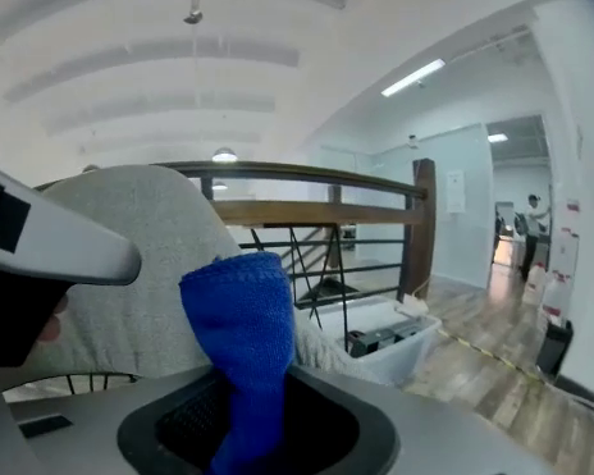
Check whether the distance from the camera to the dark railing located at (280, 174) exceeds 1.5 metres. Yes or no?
No.
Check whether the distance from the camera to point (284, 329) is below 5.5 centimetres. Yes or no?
No.
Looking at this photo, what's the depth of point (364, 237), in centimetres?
Roughly 436.8 centimetres.
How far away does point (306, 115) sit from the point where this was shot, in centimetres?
306.8 centimetres from the camera.
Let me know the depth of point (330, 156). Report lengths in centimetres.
Somewhere near 412.0 centimetres.
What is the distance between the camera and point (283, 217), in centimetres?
The depth is 28.3 centimetres.
